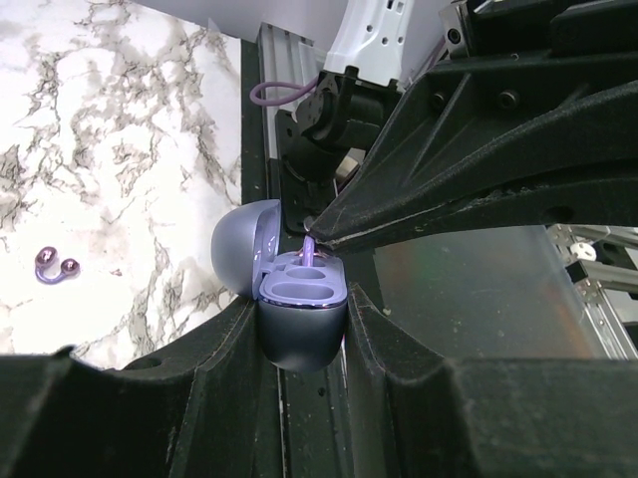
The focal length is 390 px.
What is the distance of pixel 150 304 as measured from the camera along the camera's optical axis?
1.066ft

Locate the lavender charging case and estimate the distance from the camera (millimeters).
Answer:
[299,324], 108 millimeters

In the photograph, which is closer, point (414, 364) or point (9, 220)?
point (414, 364)

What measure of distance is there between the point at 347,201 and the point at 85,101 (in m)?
0.389

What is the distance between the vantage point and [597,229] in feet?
2.362

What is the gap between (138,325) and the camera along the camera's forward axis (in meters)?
0.312

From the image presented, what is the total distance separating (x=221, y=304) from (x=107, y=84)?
0.941 ft

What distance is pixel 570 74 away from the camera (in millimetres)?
111

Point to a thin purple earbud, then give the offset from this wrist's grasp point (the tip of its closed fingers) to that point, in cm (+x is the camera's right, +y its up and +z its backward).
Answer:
(311,249), offset (0.3, 1.7, 0.5)

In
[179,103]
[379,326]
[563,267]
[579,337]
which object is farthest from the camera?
[563,267]

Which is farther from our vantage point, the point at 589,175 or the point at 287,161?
the point at 287,161

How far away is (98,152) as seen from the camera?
1.245ft

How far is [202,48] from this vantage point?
21.12 inches

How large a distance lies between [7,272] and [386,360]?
0.330 m

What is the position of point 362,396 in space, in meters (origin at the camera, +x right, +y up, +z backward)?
(0.009, -0.034, -0.085)

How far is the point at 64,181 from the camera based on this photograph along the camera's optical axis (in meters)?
0.349

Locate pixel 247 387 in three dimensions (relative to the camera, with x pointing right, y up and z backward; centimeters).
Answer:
(-2.1, -4.2, -11.3)

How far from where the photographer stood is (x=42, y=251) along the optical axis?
0.297 metres

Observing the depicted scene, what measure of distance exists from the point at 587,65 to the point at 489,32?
4.8 centimetres
